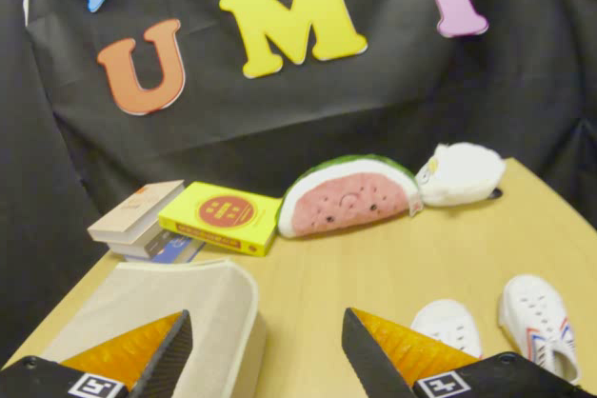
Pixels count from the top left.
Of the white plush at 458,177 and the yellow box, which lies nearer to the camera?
The white plush.

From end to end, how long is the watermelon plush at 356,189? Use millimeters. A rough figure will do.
282 millimetres.

